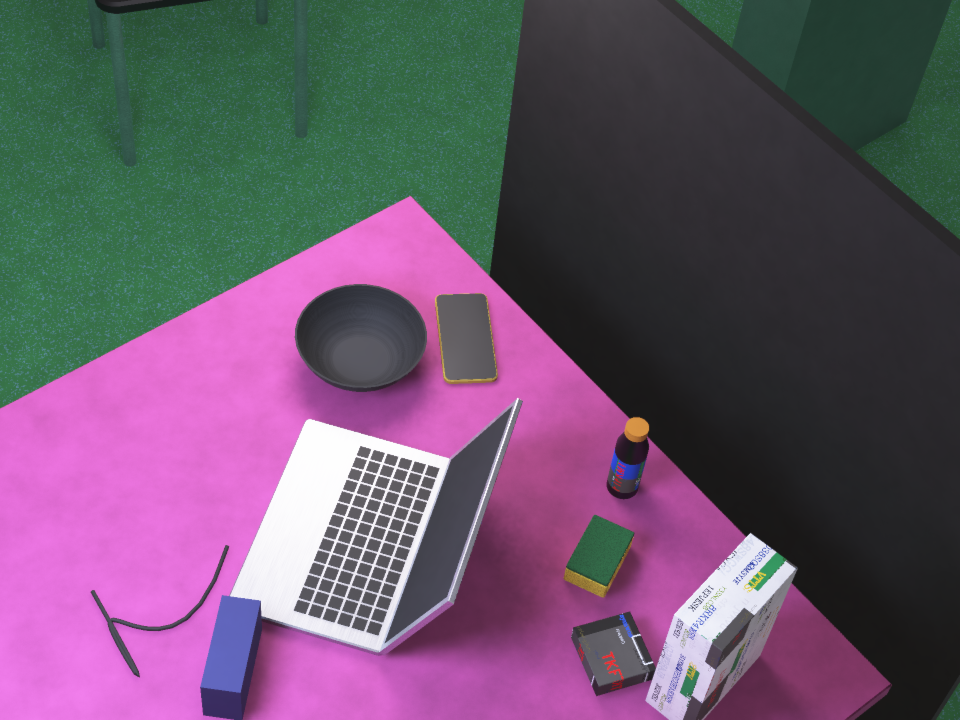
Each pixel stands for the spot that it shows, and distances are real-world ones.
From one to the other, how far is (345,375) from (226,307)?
20.7 centimetres

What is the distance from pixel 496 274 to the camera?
116.80 inches

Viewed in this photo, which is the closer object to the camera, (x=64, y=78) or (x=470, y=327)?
(x=470, y=327)

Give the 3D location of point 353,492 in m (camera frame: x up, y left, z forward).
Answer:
(-0.173, 0.165, 2.295)

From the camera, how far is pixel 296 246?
3.692 meters

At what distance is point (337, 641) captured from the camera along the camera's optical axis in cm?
216.6

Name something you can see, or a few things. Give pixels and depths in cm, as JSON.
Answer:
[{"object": "bowl", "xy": [360, 337], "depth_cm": 246.3}, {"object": "phone", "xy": [465, 338], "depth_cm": 247.1}]

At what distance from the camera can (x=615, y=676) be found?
2145 millimetres

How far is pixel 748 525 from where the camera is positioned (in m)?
2.687

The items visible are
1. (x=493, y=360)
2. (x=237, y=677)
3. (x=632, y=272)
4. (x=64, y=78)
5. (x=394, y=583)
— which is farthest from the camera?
(x=64, y=78)

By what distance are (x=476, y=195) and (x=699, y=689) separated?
6.365 ft

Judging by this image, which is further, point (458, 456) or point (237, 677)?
point (458, 456)

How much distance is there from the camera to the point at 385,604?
2.197 meters

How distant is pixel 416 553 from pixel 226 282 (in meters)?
1.503

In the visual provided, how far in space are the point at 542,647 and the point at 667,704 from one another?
0.174 meters

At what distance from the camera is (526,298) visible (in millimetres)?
2921

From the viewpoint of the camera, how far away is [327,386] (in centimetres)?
241.2

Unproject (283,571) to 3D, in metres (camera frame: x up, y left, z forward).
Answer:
(-0.267, 0.248, 2.215)
